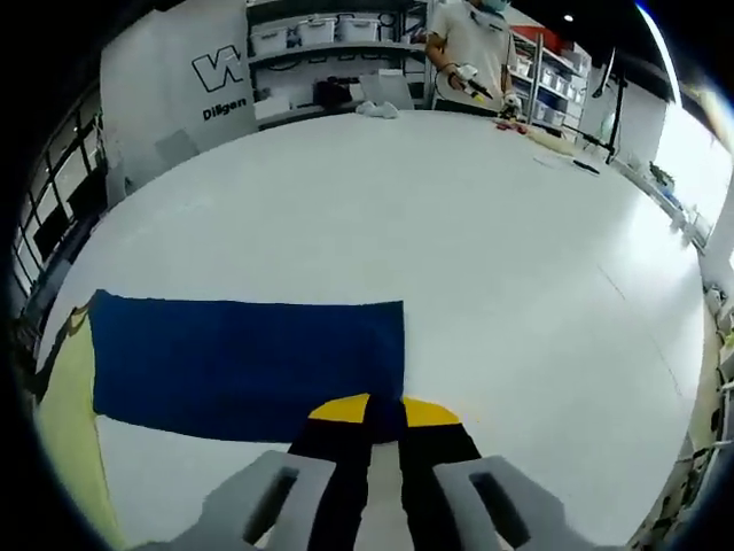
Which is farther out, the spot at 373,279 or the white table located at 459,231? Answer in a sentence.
The more distant is the white table located at 459,231.
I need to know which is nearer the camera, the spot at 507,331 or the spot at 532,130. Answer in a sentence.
The spot at 507,331 is closest.
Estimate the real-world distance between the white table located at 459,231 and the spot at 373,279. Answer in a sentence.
It comes to 10.4 cm.
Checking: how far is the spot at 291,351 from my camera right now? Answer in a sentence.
I'd estimate 13.7 cm.
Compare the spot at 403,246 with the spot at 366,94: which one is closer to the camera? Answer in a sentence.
The spot at 403,246 is the nearer one.
